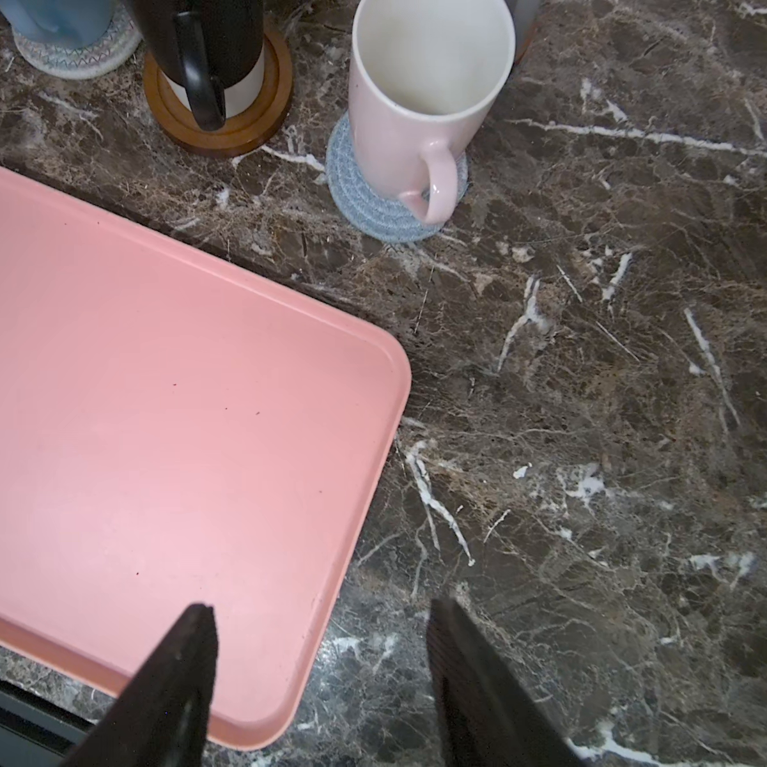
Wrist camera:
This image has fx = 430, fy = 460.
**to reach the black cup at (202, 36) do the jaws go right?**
no

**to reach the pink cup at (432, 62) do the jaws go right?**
yes

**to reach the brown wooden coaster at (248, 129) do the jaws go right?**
no

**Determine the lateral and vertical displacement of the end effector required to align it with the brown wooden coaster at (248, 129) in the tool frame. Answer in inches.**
The in-plane displacement from the gripper axis to the brown wooden coaster at (248, 129) amounts to 2.0 in to the left and 3.9 in up.

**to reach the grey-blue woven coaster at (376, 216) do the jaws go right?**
yes

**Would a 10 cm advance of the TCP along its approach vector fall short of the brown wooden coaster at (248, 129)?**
yes

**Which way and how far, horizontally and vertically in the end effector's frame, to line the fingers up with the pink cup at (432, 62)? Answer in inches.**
The in-plane displacement from the gripper axis to the pink cup at (432, 62) amounts to 2.7 in to the right and 5.2 in up.

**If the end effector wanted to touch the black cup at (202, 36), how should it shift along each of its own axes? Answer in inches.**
The TCP reaches the black cup at (202, 36) after a tool-frame translation of 2.4 in to the left, 5.4 in up and 8.6 in forward.

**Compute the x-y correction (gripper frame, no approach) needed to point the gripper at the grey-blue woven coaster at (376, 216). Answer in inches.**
Shift 1.7 in to the right and 1.8 in up.

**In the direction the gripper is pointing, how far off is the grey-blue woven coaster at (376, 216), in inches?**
10.4 in in the pointing direction.

